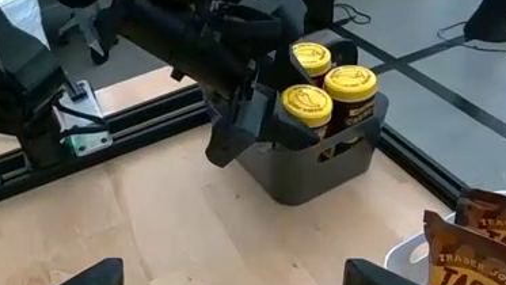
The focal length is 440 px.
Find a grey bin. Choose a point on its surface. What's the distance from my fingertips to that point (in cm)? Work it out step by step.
Where the fingertips would meet: at (234, 272), depth: about 10.9 cm
Grey bin: at (296, 175), depth: about 43.4 cm
Ahead = object depth - fingertip depth = 43.4 - 10.9 = 32.5 cm
Right of the fingertips: about 9.3 cm
Down from the fingertips: about -4.1 cm
Total distance = sqrt(ahead^2 + right^2 + down^2) = sqrt(32.5^2 + 9.3^2 + (-4.1)^2) = 34.1 cm
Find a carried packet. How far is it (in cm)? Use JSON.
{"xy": [502, 280], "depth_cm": 26.3}
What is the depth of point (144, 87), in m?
0.688
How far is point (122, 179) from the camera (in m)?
0.550
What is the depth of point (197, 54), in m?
0.352
